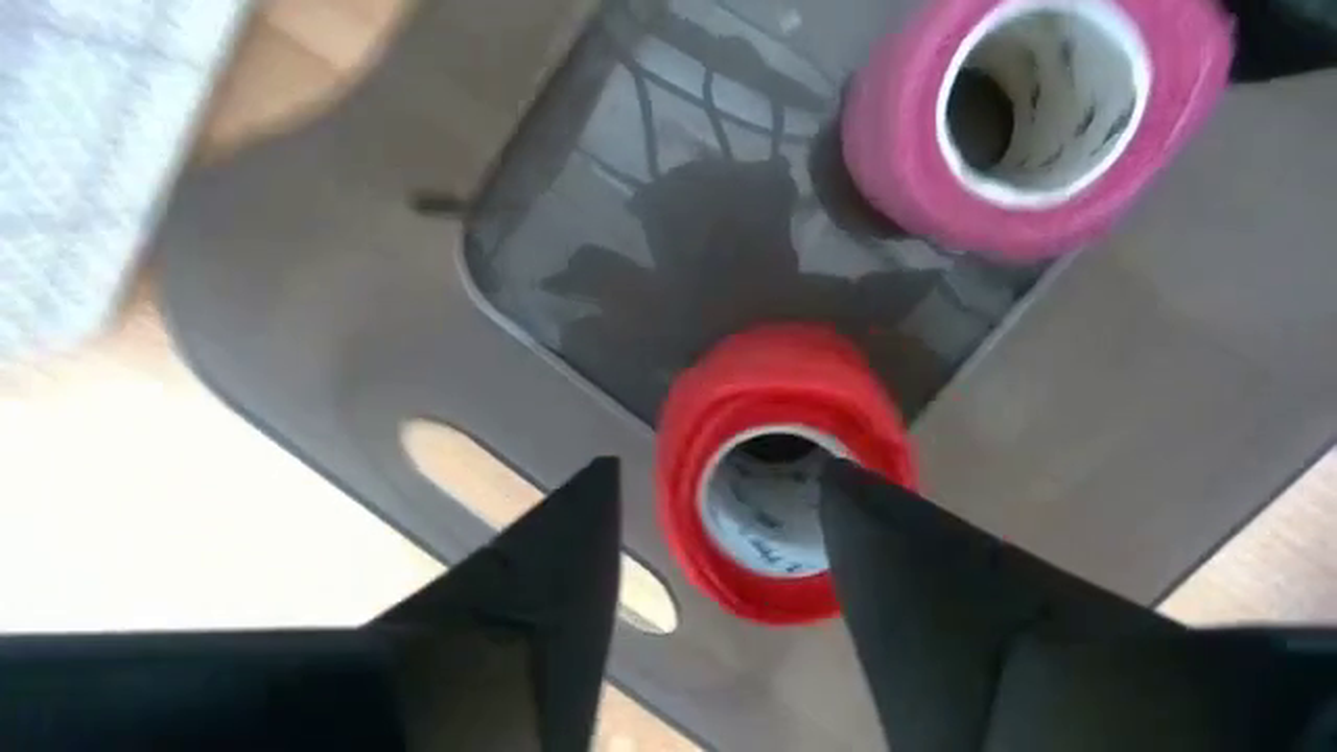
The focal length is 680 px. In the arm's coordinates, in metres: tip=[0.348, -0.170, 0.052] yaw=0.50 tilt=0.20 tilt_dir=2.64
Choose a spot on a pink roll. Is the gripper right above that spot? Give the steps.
Pink roll: at (1108, 69)
Spot straight below the gripper: (735, 400)
Gap right in the image ≈ 0.058 m
Gap up in the image ≈ 0.066 m
Image right, in the arm's axes = (cos(yaw), sin(yaw)) = (cos(0.50), sin(0.50)) = (0.878, 0.479)
Image up, in the arm's axes = (-sin(yaw), cos(yaw)) = (-0.479, 0.878)
Move = gap right * image right + gap up * image up = 0.058 * (0.878, 0.479) + 0.066 * (-0.479, 0.878) = (0.019, 0.086) m
Target = tip + move = (0.348, -0.170) + (0.019, 0.086) = (0.367, -0.084) m
Distance to move = sqrt(0.019^2 + 0.086^2) = 0.088 m
Lined up (within 0.02 m)? 0.088 >= 0.02, so no
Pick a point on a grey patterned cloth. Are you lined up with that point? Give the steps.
Grey patterned cloth: at (109, 61)
Spot straight below the gripper: (735, 400)
Gap right in the image ≈ -0.122 m
Gap up in the image ≈ 0.072 m
Image right, in the arm's axes = (cos(yaw), sin(yaw)) = (cos(0.50), sin(0.50)) = (0.878, 0.479)
Image up, in the arm's axes = (-sin(yaw), cos(yaw)) = (-0.479, 0.878)
Move = gap right * image right + gap up * image up = -0.122 * (0.878, 0.479) + 0.072 * (-0.479, 0.878) = (-0.142, 0.005) m
Target = tip + move = (0.348, -0.170) + (-0.142, 0.005) = (0.206, -0.165) m
Distance to move = sqrt((-0.142)^2 + 0.005^2) = 0.142 m
Lined up (within 0.02 m)? 0.142 >= 0.02, so no
